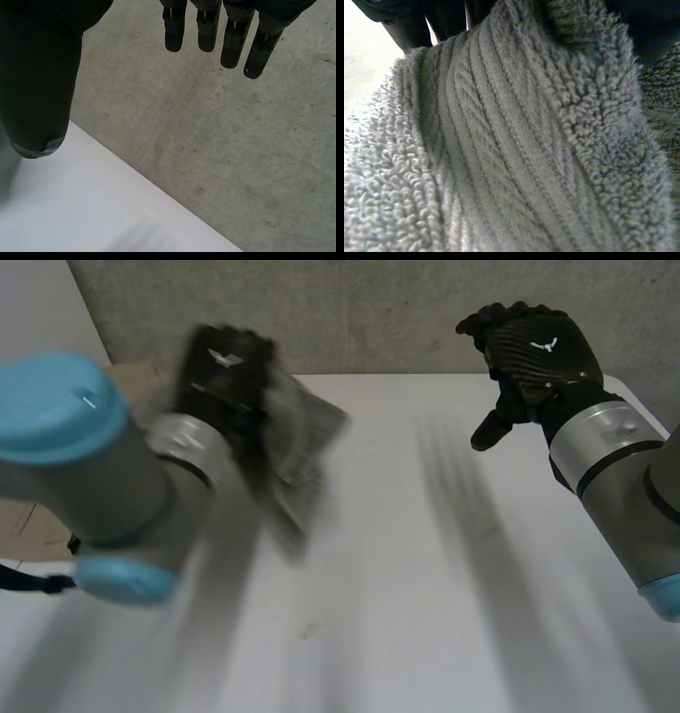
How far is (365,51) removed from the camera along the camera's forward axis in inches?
22.13

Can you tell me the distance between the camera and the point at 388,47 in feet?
1.888

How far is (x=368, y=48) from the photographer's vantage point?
56.4cm

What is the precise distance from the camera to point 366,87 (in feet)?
1.825

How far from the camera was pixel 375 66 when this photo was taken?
565 mm

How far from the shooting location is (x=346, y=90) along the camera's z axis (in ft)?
1.793

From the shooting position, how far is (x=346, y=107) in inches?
21.43

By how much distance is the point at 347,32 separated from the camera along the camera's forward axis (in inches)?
21.90
